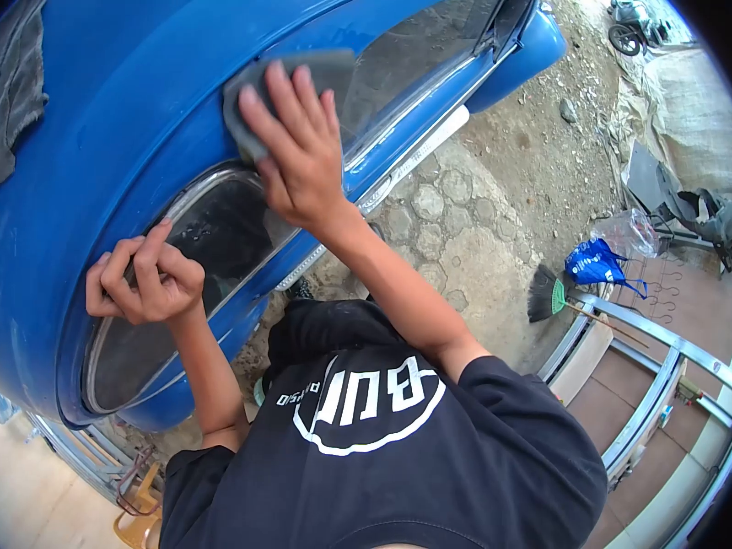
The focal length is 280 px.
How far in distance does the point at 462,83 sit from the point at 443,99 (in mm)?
90

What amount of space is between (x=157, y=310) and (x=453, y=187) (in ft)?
4.85

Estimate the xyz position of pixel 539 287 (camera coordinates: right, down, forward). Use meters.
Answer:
(1.133, 0.073, 1.577)

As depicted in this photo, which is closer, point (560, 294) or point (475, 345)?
point (475, 345)

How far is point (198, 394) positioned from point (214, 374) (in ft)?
0.17

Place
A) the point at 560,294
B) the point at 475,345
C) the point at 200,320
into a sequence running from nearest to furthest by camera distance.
the point at 200,320 < the point at 475,345 < the point at 560,294

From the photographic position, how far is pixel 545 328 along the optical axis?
160.3 centimetres

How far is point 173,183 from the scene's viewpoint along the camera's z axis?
15.7cm

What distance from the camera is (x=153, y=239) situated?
0.16 metres

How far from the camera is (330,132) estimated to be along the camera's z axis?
0.23 meters

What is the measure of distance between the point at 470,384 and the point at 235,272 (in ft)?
1.24

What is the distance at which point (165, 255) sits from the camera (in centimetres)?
16.9

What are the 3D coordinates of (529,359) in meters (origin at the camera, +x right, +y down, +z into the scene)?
(1.136, 0.561, 1.628)

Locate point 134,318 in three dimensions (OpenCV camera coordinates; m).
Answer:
(-0.180, 0.033, 0.163)

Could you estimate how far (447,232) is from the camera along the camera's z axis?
145.7 centimetres

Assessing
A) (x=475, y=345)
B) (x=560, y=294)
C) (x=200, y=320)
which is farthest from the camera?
(x=560, y=294)

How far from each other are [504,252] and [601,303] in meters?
0.81

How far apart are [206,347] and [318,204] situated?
0.19m

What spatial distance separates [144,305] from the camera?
6.35 inches

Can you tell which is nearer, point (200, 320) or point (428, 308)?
point (200, 320)

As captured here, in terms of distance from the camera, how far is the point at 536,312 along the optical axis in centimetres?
158.8

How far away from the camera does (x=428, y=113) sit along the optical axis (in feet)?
1.78
